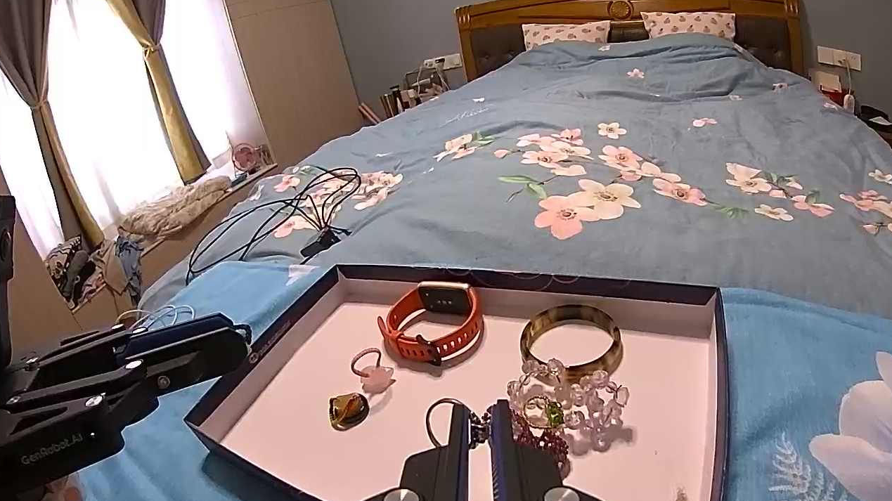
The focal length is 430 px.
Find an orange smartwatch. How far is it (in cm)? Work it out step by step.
Position in the image: (456, 298)
Edge pixels: (395, 352), (474, 290)
Size in pixels = √((474 - 395)² + (352 - 290)²) = 100 px
Physical size ≈ 6.7 cm
Depth = focal length × physical size / size in pixels = 430 × 6.7 / 100 = 28.8 cm
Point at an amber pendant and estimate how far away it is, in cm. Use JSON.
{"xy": [351, 407], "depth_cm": 24.8}
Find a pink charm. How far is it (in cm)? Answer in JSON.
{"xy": [377, 378], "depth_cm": 26.8}
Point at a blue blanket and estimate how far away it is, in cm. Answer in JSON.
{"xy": [667, 159], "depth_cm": 70.5}
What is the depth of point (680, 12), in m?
1.42
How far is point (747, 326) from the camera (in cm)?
23.4
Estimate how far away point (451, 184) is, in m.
0.63
